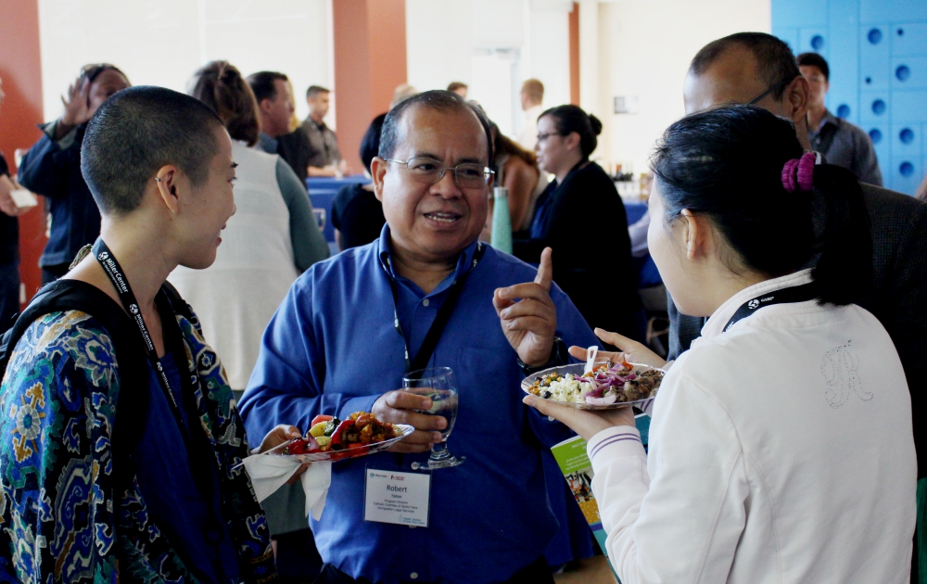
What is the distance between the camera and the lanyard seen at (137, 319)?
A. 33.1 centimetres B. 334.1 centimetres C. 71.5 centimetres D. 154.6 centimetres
D.
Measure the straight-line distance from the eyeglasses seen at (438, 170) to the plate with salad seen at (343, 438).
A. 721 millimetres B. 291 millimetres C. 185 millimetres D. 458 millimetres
D.
